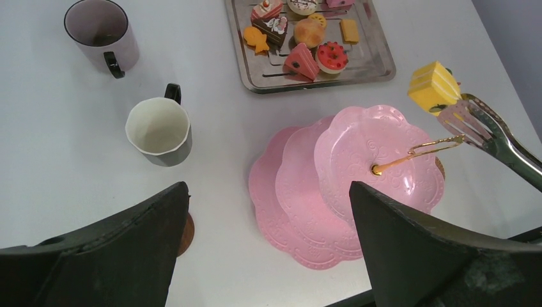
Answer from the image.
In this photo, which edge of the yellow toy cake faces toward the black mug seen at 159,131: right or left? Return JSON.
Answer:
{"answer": "left"}
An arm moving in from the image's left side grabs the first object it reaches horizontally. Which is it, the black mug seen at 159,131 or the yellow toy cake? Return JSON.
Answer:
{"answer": "the black mug"}
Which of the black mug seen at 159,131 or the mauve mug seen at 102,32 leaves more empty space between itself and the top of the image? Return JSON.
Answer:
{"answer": "the black mug"}
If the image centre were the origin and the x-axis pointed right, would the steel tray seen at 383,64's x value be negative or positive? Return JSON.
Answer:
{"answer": "positive"}
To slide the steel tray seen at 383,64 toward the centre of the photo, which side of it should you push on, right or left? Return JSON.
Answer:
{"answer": "right"}
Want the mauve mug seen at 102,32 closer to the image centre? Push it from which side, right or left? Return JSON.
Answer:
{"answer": "left"}
